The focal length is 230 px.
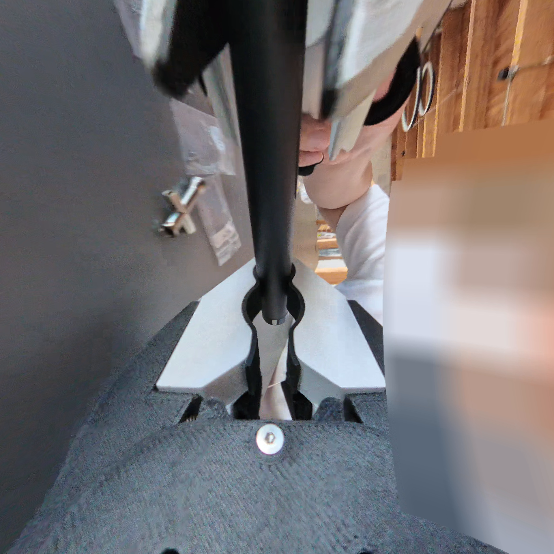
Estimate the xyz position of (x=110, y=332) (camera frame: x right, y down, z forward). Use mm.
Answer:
(-67, 22, 94)

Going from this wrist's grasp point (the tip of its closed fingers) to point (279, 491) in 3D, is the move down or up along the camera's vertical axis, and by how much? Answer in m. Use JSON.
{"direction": "down", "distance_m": 0.054}

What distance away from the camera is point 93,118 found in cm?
9.0

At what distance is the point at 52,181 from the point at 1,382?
6.2cm

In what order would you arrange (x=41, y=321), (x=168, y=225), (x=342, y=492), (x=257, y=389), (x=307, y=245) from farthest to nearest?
(x=307, y=245), (x=257, y=389), (x=168, y=225), (x=41, y=321), (x=342, y=492)

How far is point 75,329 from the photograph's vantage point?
82mm

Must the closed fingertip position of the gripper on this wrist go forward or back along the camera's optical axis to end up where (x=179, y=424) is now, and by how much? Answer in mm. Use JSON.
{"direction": "back", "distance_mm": 100}

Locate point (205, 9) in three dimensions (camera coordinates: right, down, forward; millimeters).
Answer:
(-15, -56, 49)

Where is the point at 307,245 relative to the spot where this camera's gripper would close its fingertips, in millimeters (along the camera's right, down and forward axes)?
(79, -69, 452)

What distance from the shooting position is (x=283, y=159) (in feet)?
0.209

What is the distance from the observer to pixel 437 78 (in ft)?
14.451

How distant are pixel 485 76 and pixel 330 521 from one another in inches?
224.77

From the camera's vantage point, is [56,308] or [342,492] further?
[56,308]

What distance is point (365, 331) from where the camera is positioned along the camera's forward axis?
81 mm

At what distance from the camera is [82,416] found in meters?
0.083

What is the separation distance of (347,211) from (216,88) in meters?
0.360

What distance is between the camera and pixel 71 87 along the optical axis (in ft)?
0.272

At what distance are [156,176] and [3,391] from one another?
0.334 ft

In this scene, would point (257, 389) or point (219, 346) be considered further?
point (257, 389)

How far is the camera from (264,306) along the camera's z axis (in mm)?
124

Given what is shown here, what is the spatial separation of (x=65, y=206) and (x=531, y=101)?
4.543 metres

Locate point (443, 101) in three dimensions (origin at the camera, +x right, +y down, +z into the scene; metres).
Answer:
(3.196, -3.368, 4.451)

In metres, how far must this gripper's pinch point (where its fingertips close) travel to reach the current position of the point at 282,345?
0.220

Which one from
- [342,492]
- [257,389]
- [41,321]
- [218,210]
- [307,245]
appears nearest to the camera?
[342,492]

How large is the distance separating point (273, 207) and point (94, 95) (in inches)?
3.41

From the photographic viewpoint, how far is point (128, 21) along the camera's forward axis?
0.106 m
